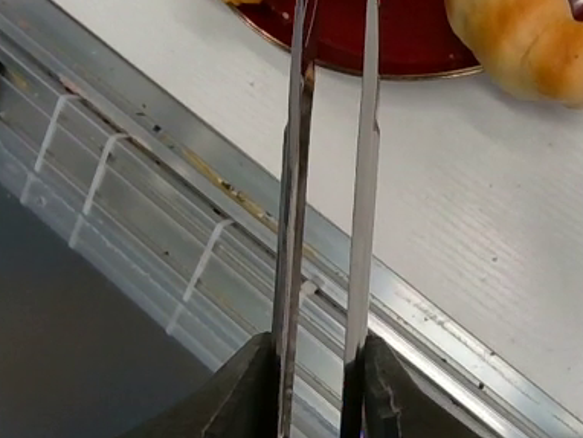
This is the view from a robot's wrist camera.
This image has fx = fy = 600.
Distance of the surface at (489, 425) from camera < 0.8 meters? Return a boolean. True
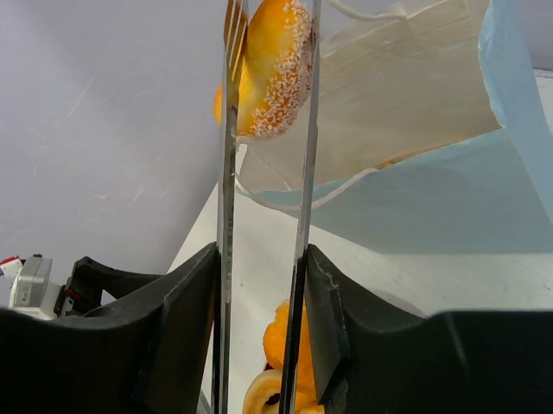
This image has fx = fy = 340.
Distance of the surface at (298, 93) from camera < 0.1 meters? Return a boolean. False
